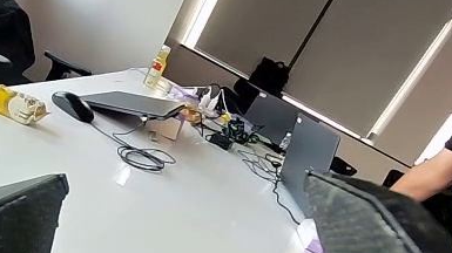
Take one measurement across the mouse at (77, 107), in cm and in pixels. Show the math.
Physical size ≈ 9.9 cm
Edges: (55, 93), (93, 118)
Size in the image = sqrt((93 - 55)^2 + (118 - 93)^2) = 45 px
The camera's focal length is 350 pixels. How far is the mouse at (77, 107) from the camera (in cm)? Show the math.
Depth = focal length * physical size / size in the image = 350 * 9.9 / 45 = 77.0 cm
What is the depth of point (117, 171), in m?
0.63
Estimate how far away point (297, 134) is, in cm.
113.1
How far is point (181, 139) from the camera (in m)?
1.04
